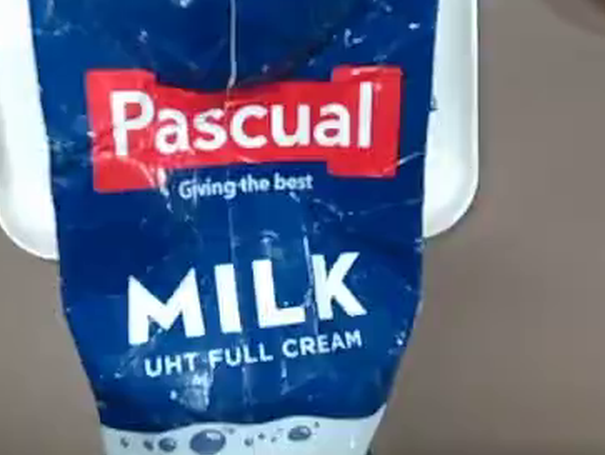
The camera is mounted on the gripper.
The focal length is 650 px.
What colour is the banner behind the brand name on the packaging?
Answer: Bright red
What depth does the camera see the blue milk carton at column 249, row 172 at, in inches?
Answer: 3.8 inches.
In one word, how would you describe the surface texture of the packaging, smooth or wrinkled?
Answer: Wrinkled
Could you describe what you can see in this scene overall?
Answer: A creased, flattened-looking blue Pascual milk carton fills the middle of the view, with white lettering that reads "MILK" and "UHT FULL CREAM". Behind it is a white object with rounded corners, and the background is a plain greyish brown.
